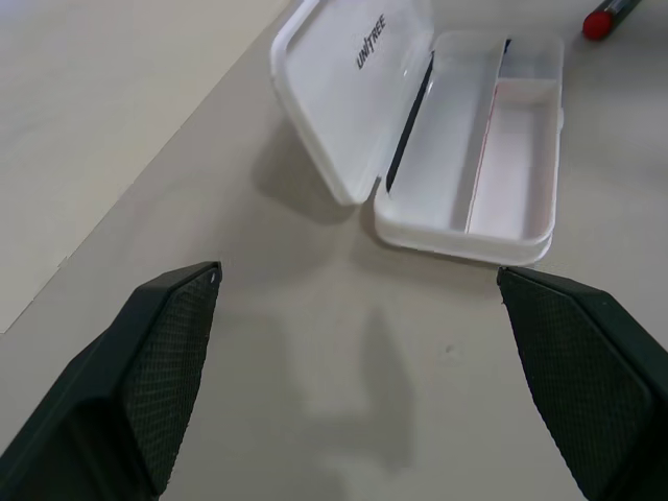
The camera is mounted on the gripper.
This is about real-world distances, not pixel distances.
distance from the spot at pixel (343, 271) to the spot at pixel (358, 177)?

Roughly 5.2 cm.

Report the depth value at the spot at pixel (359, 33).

Roughly 22.1 cm.

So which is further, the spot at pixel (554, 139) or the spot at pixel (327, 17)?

The spot at pixel (554, 139).

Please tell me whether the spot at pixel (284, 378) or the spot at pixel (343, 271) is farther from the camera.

The spot at pixel (343, 271).

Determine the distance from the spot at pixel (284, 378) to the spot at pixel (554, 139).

Roughly 20.0 cm.

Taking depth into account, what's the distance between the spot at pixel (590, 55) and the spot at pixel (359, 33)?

Roughly 17.6 cm.

